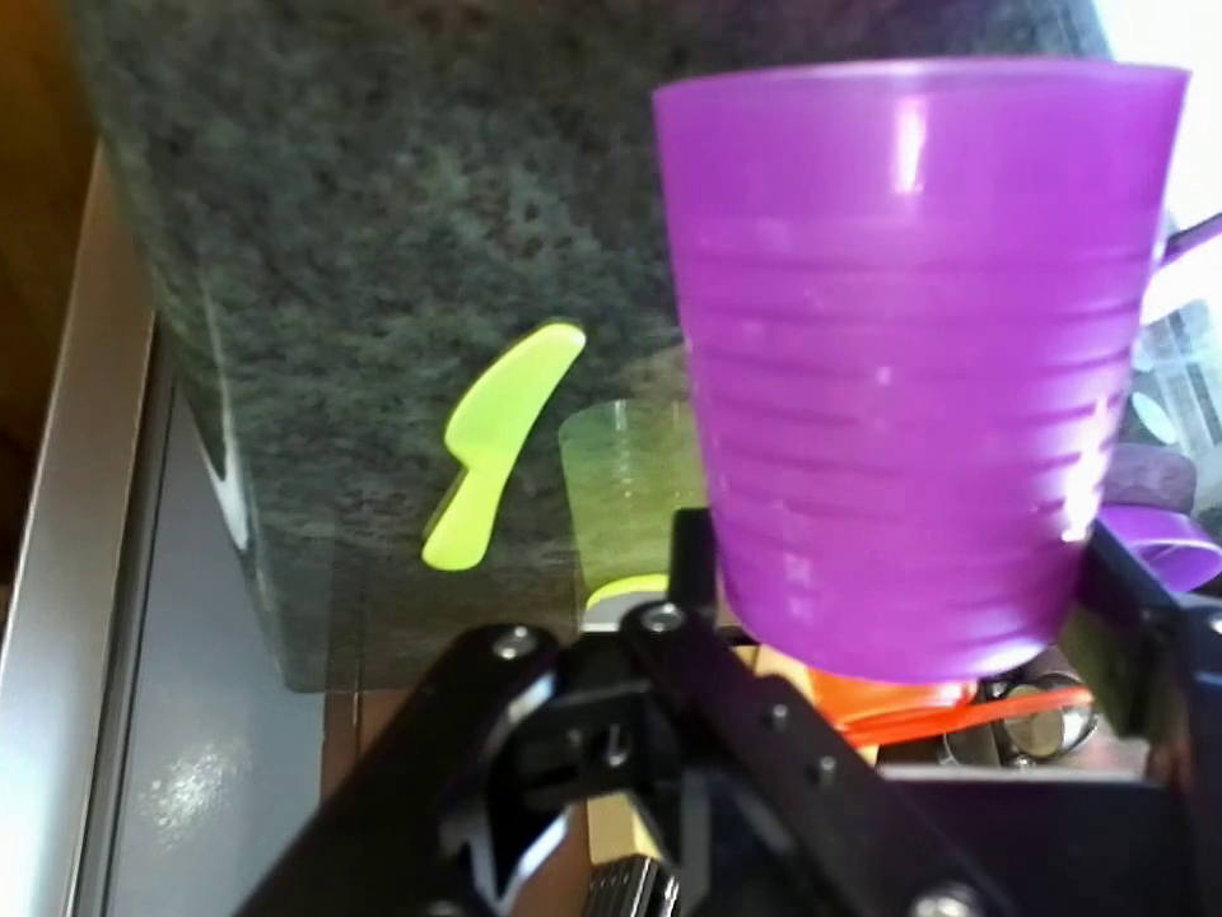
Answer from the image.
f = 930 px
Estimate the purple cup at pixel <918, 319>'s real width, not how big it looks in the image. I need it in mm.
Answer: 59 mm
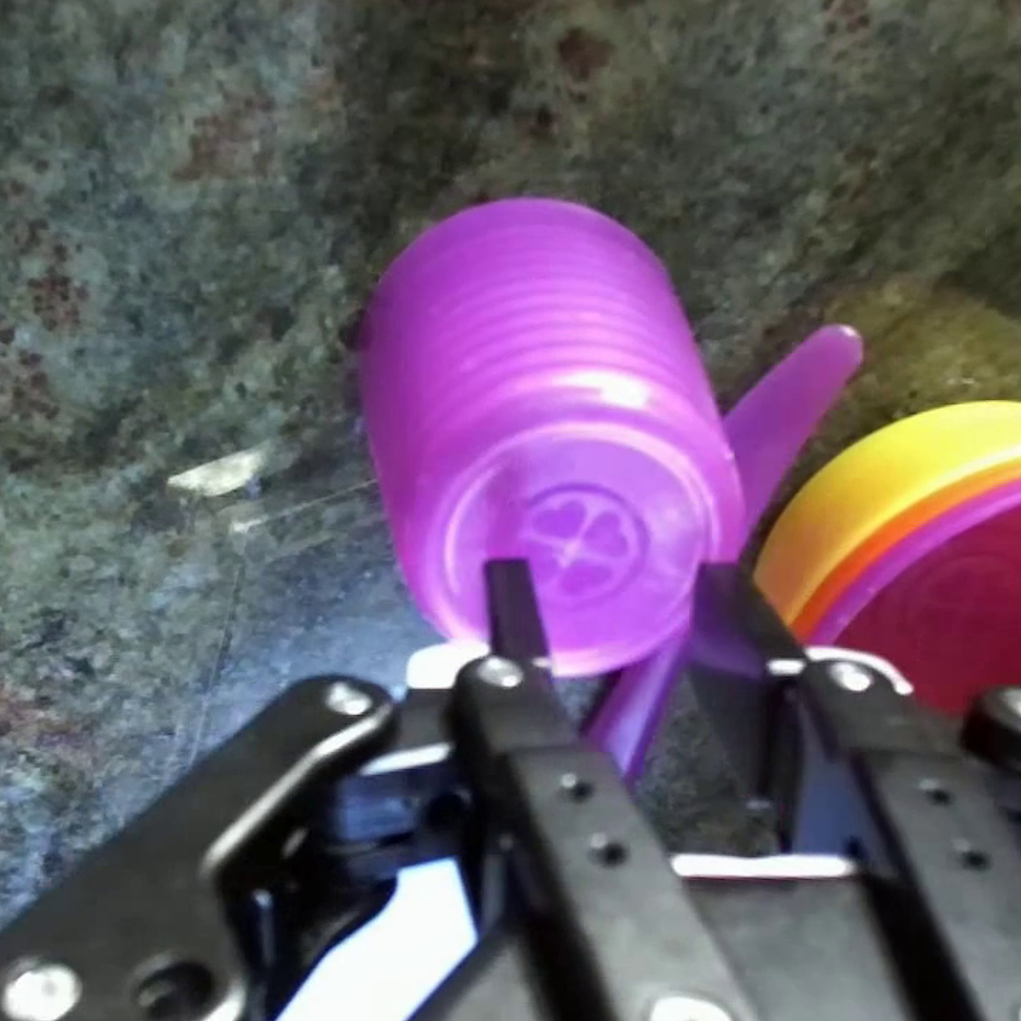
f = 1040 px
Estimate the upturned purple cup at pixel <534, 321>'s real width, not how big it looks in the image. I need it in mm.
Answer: 58 mm
